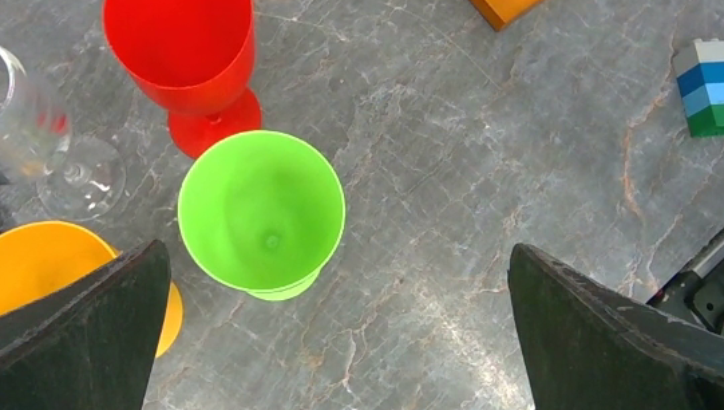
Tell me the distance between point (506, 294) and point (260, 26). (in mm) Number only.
302

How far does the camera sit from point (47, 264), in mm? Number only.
318

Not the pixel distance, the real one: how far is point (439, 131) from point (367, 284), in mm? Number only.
141

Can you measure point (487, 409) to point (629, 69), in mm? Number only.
321

